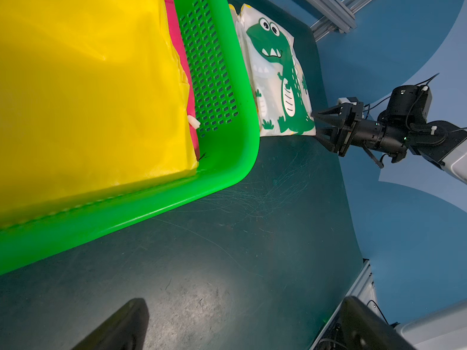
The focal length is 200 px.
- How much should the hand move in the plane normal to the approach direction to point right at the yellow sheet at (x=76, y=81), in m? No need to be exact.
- The gripper should go 0.12m to the left and 0.08m up.
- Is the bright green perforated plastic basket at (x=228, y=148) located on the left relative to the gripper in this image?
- yep
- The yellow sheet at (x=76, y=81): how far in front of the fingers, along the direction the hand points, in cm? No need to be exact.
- 9cm forward.
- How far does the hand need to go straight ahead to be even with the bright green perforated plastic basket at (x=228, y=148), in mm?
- Estimated 164mm.
